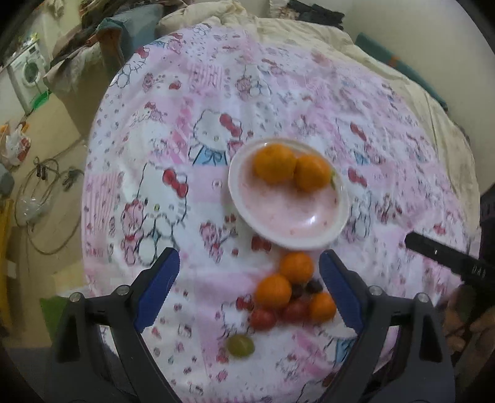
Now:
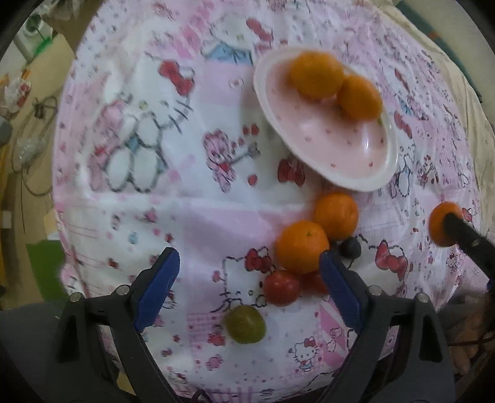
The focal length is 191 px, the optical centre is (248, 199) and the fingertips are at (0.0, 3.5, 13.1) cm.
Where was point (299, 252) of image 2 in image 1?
[270, 294]
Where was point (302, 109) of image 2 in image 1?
[267, 194]
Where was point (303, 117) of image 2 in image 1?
[268, 200]
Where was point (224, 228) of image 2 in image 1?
[220, 284]
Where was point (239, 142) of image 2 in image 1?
[223, 228]
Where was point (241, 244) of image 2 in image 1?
[233, 293]
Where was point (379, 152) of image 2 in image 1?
[333, 211]
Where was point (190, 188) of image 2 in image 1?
[196, 262]
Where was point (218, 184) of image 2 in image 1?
[213, 258]
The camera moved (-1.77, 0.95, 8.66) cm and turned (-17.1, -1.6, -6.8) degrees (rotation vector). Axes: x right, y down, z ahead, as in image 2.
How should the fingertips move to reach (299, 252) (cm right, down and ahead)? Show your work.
Match in image 1: (270, 294)
Lens distortion: too large to triangulate
Depth by eye ≈ 13.2 cm
Right of the camera ≈ 3.7 cm
Down from the camera ≈ 3.9 cm
From the fingertips = (right, down, depth) - fingertips = (3.7, 3.9, 13.2) - (0.0, 3.5, 13.1) = (3.7, 0.4, 0.1) cm
Between the fingers? maybe
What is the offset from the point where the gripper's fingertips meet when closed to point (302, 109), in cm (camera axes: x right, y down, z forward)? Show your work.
Match in image 1: (267, 194)
Lens distortion: too large to triangulate
Depth by eye ≈ 18.9 cm
Right of the camera ≈ 5.9 cm
Down from the camera ≈ -9.9 cm
From the fingertips = (right, down, depth) - fingertips = (5.9, -9.9, 18.9) - (0.0, 3.5, 13.1) = (5.9, -13.4, 5.8) cm
Between the fingers? no
